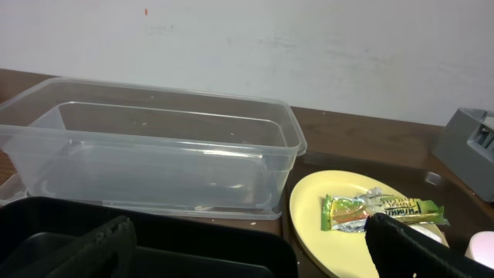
Input: L/R offset to the yellow plate at <324, 239> from the tips? Tell me briefly.
Output: 3.4 inches right or so.
Input: Quick sanity check: is the black tray at <177, 239> closer than 20 inches to the end effector tips? Return a boolean.
Output: True
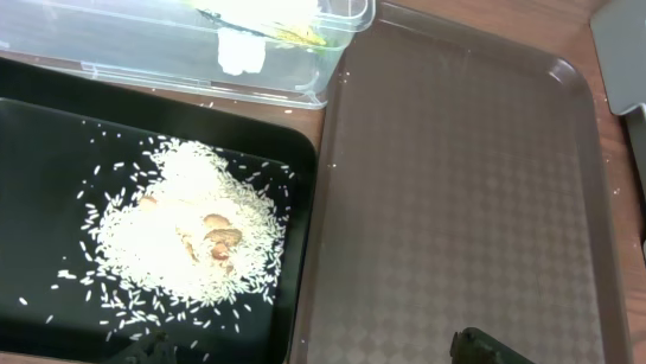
Input: L/R offset to the black tray at <0, 237> from the tips? Tell me briefly.
Output: 8.5 inches left or so.
